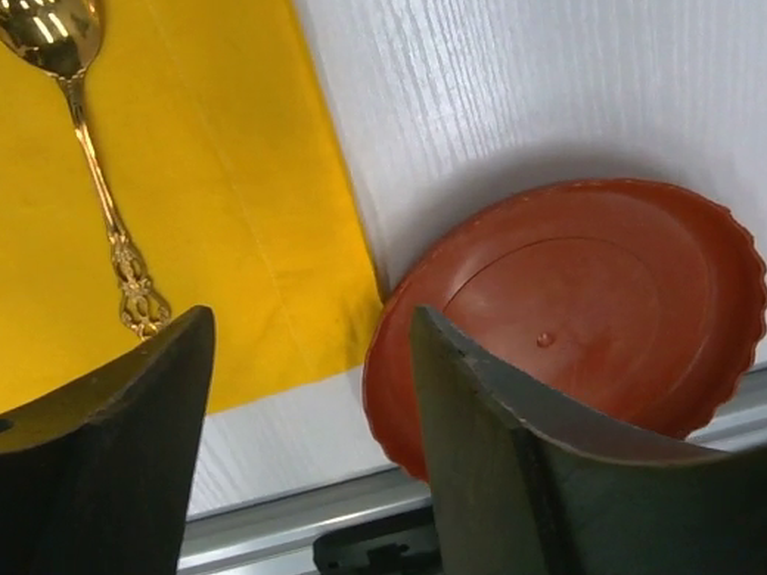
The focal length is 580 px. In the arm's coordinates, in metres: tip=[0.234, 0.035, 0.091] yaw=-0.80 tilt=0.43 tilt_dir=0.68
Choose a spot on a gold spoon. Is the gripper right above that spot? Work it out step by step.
Gold spoon: at (34, 0)
Where the gripper would land: (304, 198)
Gap right in the picture ≈ -0.080 m
Gap up in the picture ≈ 0.070 m
Picture right, in the arm's axes = (cos(yaw), sin(yaw)) = (cos(-0.80), sin(-0.80)) = (0.697, -0.717)
Picture up, in the arm's axes = (-sin(yaw), cos(yaw)) = (0.717, 0.697)
Move = gap right × picture right + gap up × picture up = -0.080 × (0.697, -0.717) + 0.070 × (0.717, 0.697) = (-0.006, 0.106) m
Goal = tip + move = (0.234, 0.035) + (-0.006, 0.106) = (0.228, 0.141) m
Distance to move = √((-0.006)² + 0.106²) = 0.106 m
Lined up (within 0.02 m)? 0.106 ≥ 0.02, so no
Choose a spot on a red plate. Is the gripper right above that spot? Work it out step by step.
Red plate: at (617, 289)
Where the gripper would land: (304, 198)
Gap right in the picture ≈ 0.135 m
Gap up in the picture ≈ -0.043 m
Picture right, in the arm's axes = (cos(yaw), sin(yaw)) = (cos(-0.80), sin(-0.80)) = (0.697, -0.717)
Picture up, in the arm's axes = (-sin(yaw), cos(yaw)) = (0.717, 0.697)
Move = gap right × picture right + gap up × picture up = 0.135 × (0.697, -0.717) + (-0.043) × (0.717, 0.697) = (0.063, -0.127) m
Goal = tip + move = (0.234, 0.035) + (0.063, -0.127) = (0.297, -0.092) m
Distance to move = √(0.063² + (-0.127)²) = 0.142 m
Lined up (within 0.02 m)? 0.142 ≥ 0.02, so no
